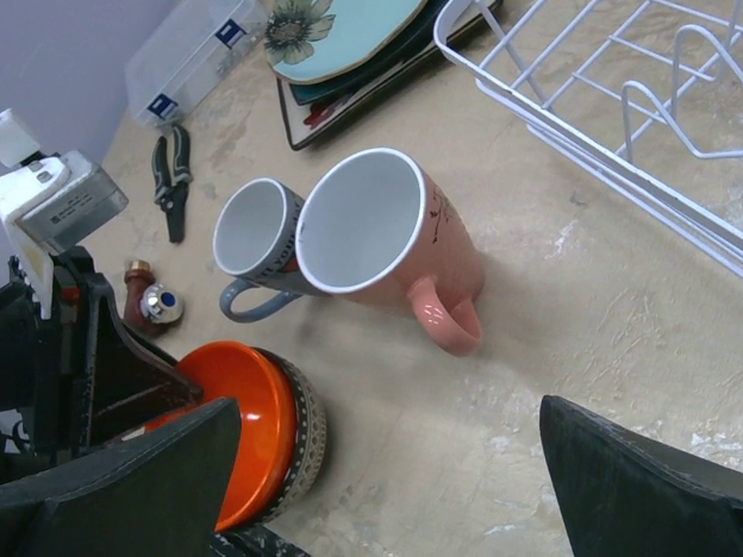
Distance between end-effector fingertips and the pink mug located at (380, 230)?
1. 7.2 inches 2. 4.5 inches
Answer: 1
